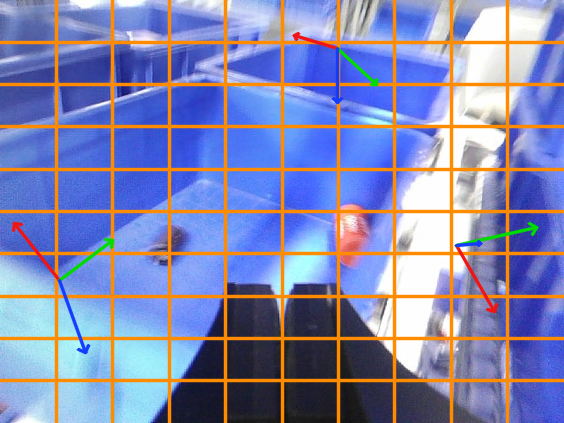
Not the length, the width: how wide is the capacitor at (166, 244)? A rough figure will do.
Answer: approx. 25mm
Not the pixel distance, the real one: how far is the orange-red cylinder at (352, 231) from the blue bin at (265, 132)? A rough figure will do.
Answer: approx. 180mm
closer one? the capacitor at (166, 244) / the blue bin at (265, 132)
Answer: the capacitor
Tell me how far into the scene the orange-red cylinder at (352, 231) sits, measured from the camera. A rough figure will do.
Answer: approx. 523mm
